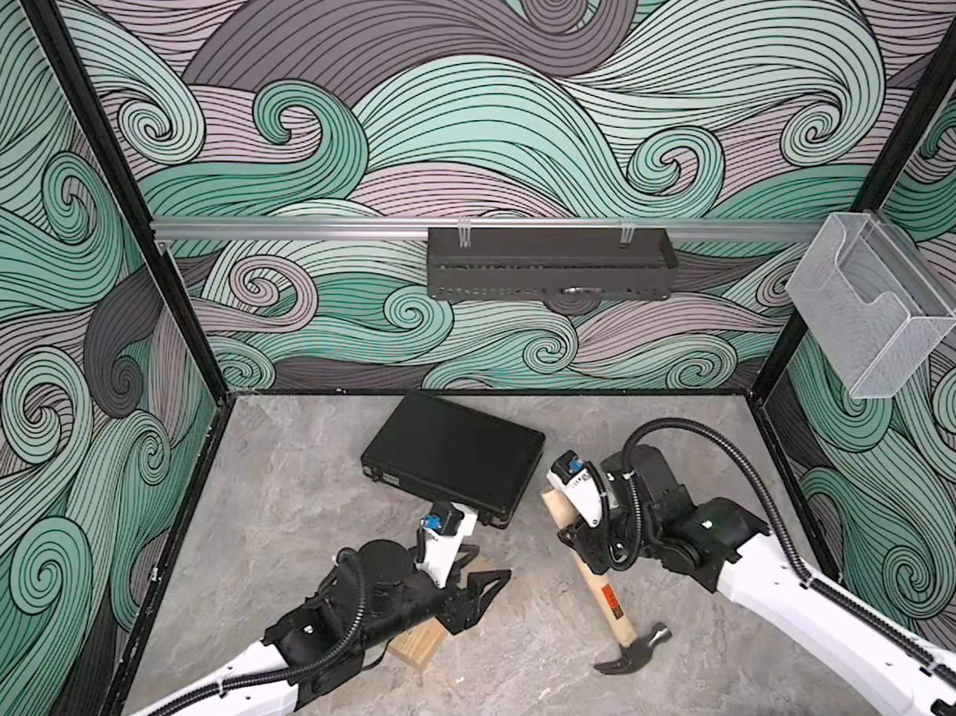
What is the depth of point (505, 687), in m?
0.84
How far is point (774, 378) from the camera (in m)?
1.21
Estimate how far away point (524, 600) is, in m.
0.93
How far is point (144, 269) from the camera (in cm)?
100.0
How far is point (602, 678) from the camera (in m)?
0.85
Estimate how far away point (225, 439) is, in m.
1.16
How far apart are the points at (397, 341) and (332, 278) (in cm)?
18.2
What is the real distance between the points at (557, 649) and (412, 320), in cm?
67.6
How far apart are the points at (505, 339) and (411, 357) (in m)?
0.20
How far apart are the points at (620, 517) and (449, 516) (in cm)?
20.6
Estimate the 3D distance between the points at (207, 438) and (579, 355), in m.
0.82
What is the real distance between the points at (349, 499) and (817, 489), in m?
0.89
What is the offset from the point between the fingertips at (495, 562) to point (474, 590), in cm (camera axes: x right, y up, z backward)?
-2.7, -1.4, 8.2
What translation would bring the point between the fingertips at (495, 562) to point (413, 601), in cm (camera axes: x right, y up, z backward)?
-9.6, -2.1, 10.1
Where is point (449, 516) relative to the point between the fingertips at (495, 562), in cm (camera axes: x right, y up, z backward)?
-5.6, 7.4, 10.9
